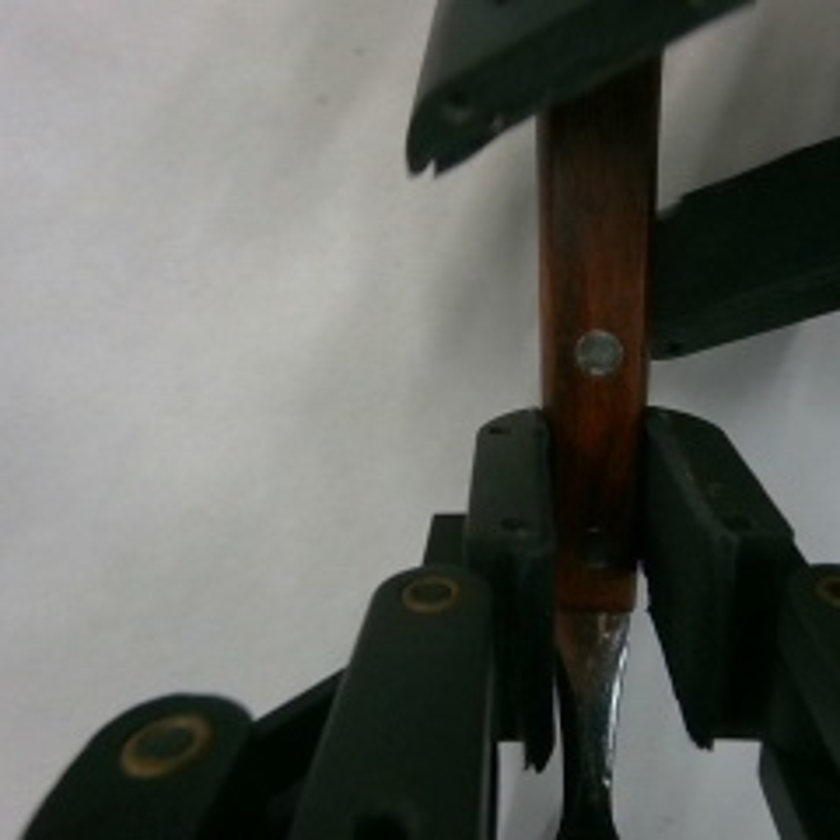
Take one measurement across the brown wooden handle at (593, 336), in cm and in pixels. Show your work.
Physical size: about 1.1 cm
Opposite edges: (545, 334), (646, 339)
Apparent size = sqrt((646 - 545)^2 + (339 - 334)^2) = 101 px
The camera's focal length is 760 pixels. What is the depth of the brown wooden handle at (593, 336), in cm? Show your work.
Distance = focal length * physical size / apparent size = 760 * 1.1 / 101 = 8.3 cm
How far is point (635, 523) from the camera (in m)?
0.091
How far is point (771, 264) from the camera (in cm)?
10.3
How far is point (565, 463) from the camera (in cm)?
8.9
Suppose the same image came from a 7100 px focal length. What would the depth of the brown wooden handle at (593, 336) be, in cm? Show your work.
Distance = focal length * physical size / apparent size = 7100 * 1.1 / 101 = 77.3 cm
